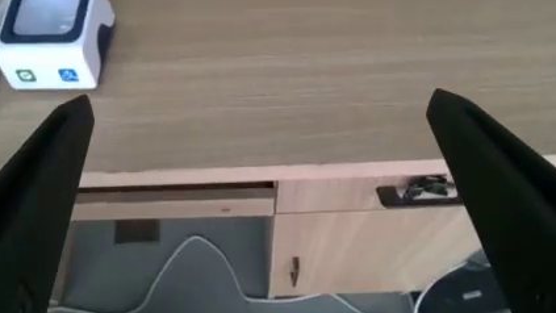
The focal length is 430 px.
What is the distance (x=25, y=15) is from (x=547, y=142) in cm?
52.7

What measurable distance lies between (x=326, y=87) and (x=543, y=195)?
1.249ft

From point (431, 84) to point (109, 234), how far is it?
86.6 centimetres

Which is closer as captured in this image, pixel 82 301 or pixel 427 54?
pixel 427 54

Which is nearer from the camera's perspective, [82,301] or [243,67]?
[243,67]

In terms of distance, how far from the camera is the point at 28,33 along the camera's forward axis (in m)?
0.391

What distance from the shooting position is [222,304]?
1019 mm

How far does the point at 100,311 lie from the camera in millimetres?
981

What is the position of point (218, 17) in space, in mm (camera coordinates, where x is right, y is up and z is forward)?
(-70, 164, 494)

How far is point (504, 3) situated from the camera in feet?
1.762

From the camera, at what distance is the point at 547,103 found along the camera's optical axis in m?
0.466

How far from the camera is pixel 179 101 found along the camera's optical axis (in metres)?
0.435

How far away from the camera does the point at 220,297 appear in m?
1.023

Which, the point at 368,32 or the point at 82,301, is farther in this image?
the point at 82,301

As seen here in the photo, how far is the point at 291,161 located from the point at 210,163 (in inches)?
3.00

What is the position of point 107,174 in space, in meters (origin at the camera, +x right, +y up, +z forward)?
(-0.161, -0.017, 0.391)

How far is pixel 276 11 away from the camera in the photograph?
507mm

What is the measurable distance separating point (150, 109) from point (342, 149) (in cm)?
19.5

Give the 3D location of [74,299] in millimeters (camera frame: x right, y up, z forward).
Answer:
(-480, -338, 982)

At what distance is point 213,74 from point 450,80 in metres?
0.251

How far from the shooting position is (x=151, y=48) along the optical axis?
1.524ft
